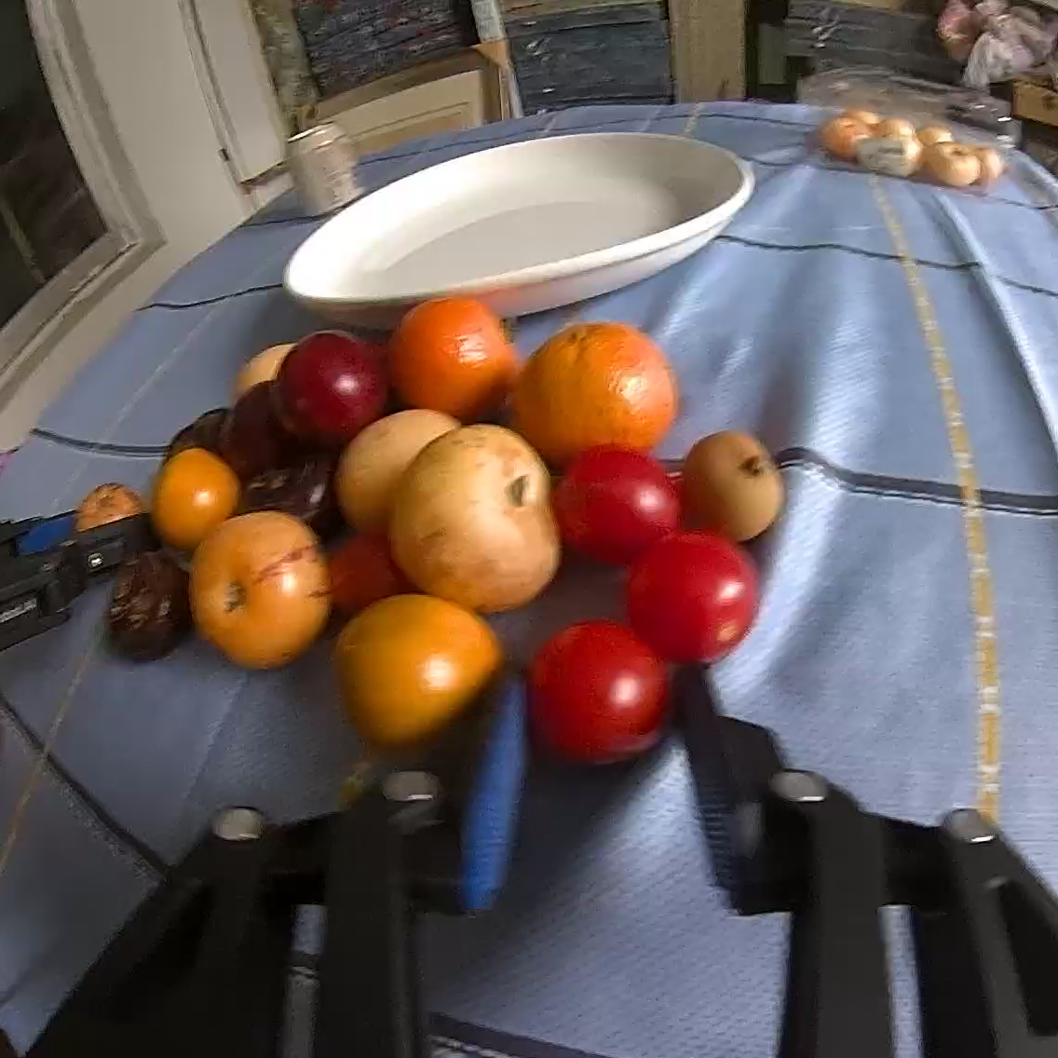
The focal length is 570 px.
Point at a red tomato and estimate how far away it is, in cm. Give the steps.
Location: (597, 687)
Endpoints: (598, 621), (598, 762)
Apparent size = 762 − 621 = 141 px
Physical size ≈ 2.8 cm
Distance from the camera = focal length × physical size ÷ apparent size = 570 × 2.8 ÷ 141 = 11.3 cm
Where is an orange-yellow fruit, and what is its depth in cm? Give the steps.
Location: (597, 385)
Endpoints: (513, 406), (673, 376)
Apparent size = √((673 − 513)² + (406 − 376)²) = 163 px
Physical size ≈ 4.6 cm
Distance from the camera = focal length × physical size ÷ apparent size = 570 × 4.6 ÷ 163 = 16.1 cm
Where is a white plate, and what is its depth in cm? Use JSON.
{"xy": [535, 224], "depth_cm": 29.8}
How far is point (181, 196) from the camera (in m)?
0.94
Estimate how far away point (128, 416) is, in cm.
27.4
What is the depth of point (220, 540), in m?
0.13
